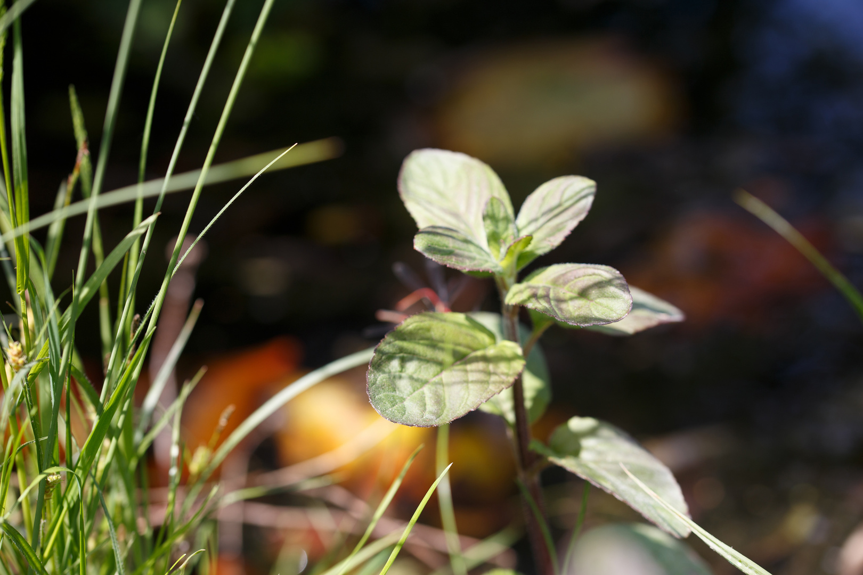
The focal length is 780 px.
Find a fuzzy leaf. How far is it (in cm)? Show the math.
Position in the image: (439, 369)
Endpoints: (367, 386), (520, 348)
Size in the image = √((520 − 367)² + (386 − 348)²) = 158 px
True size ≈ 2.6 cm
Depth = focal length × true size / size in the image = 780 × 2.6 / 158 = 12.8 cm
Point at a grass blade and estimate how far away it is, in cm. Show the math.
Position in the image: (281, 401)
Endpoints: (200, 478), (372, 347)
Size in the image = √((372 − 200)² + (478 − 347)²) = 216 px
True size ≈ 4.6 cm
Depth = focal length × true size / size in the image = 780 × 4.6 / 216 = 16.6 cm
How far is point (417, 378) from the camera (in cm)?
12.4
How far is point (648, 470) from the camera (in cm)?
13.7
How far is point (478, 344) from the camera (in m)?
0.134
